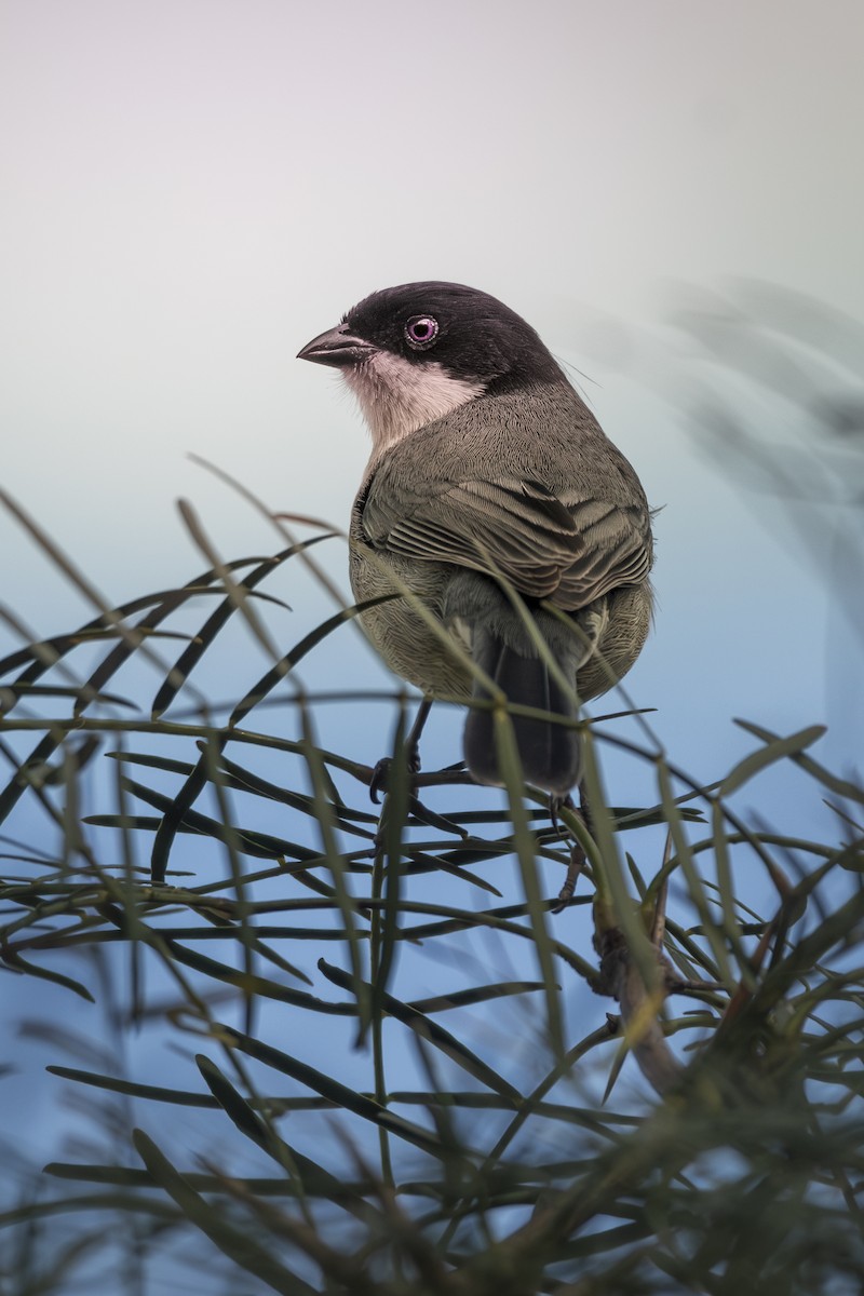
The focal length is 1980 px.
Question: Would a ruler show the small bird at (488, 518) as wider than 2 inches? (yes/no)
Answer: No

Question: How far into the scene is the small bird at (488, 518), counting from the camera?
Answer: About 9.8 inches

